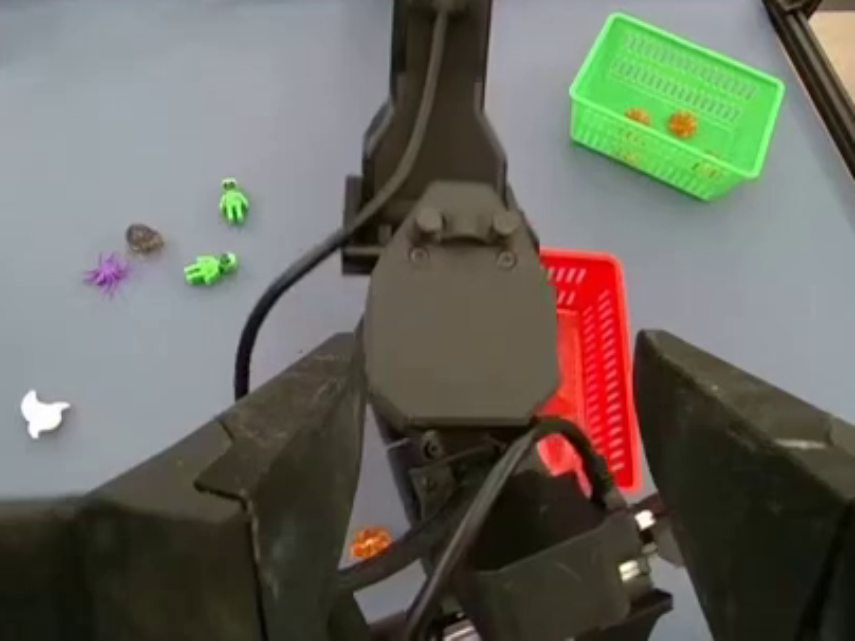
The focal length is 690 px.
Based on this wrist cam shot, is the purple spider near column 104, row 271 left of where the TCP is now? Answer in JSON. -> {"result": true}
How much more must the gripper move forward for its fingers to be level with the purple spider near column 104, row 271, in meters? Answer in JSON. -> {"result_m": 0.339}
